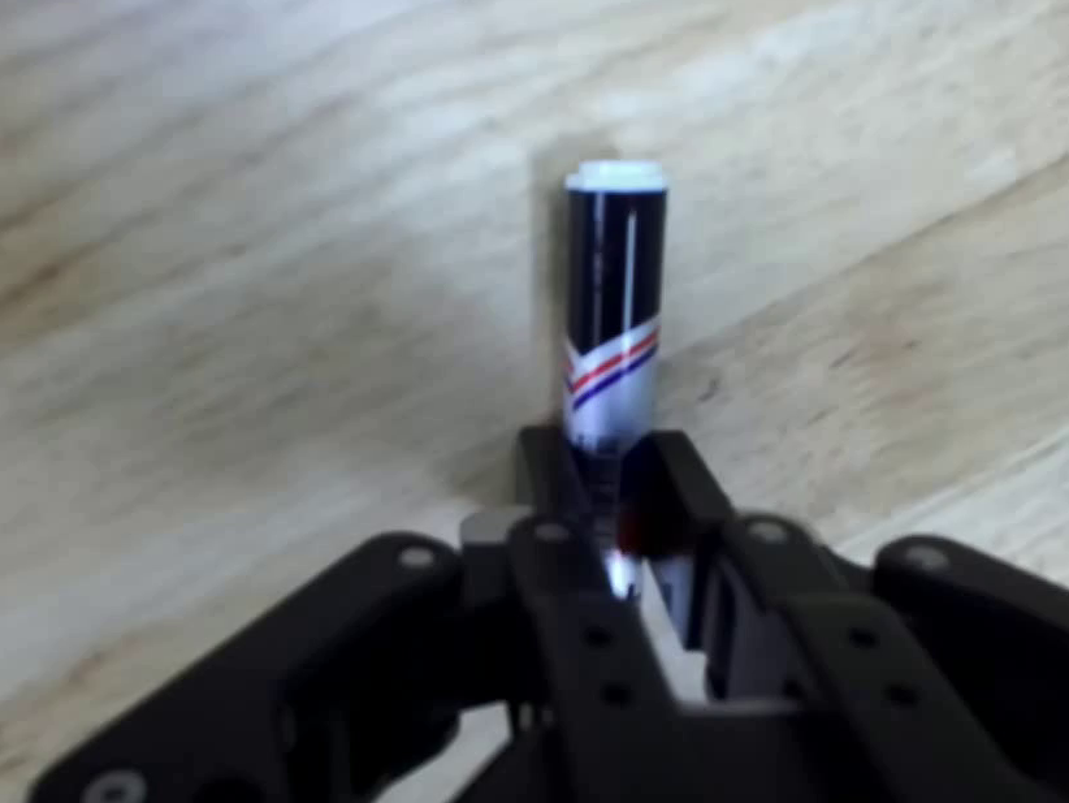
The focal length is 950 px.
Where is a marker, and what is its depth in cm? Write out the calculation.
Location: (615, 186)
Opposite edges: (565, 378), (656, 379)
Size in the image = sqrt((656 - 565)^2 + (379 - 378)^2) = 91 px
True size: about 1.5 cm
Depth = focal length * true size / size in the image = 950 * 1.5 / 91 = 15.7 cm
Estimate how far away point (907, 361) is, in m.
0.184
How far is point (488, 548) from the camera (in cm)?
13.3
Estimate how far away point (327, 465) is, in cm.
16.6
